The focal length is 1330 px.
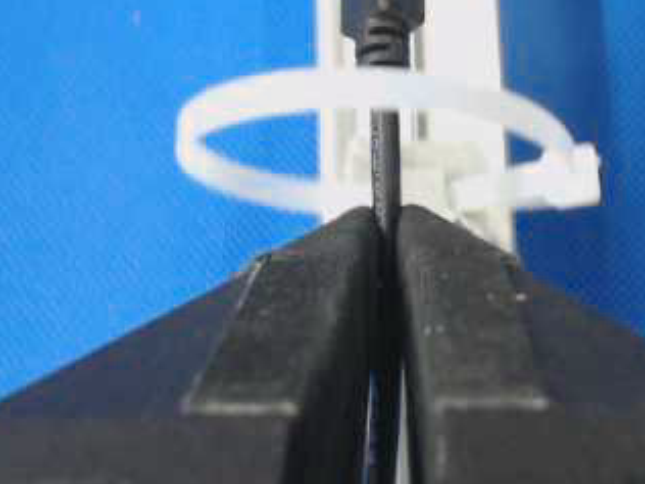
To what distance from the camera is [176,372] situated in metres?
0.09

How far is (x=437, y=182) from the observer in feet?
0.63

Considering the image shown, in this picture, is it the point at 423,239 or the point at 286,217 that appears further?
the point at 286,217

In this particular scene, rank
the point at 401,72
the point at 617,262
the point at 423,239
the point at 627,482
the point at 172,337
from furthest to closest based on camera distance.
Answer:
the point at 617,262, the point at 401,72, the point at 423,239, the point at 172,337, the point at 627,482

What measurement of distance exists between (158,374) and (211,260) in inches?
5.47

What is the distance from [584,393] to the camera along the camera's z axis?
3.35 inches

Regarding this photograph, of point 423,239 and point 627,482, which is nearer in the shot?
point 627,482

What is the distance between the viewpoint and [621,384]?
0.09 m

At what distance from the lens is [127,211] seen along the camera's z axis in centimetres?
23.2

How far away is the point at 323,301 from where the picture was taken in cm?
11.2

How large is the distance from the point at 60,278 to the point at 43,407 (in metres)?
0.15

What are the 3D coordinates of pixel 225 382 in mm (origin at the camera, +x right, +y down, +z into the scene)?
(-6, 9, 88)

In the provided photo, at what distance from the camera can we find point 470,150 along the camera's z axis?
0.646 ft

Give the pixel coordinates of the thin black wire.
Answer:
(384, 121)

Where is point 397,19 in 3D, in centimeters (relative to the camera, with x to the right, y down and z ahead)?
(0.9, -2.7, 16.3)

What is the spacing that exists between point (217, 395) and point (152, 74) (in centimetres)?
16.3

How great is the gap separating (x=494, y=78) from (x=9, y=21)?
0.09 meters

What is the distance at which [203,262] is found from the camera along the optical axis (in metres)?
0.23
